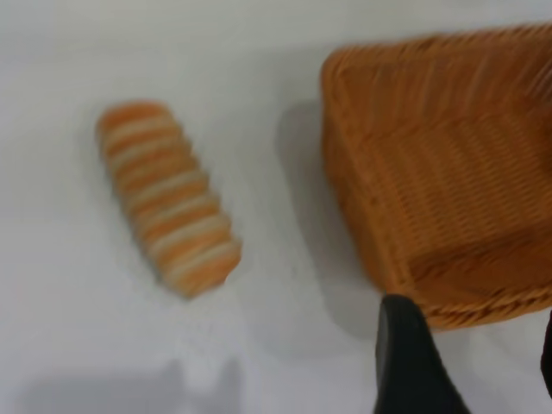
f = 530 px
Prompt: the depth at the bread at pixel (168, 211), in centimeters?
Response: Approximately 34.7 centimeters.

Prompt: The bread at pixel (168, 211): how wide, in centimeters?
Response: Somewhere near 6.1 centimeters.

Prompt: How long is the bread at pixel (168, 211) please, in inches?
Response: Approximately 5.6 inches.

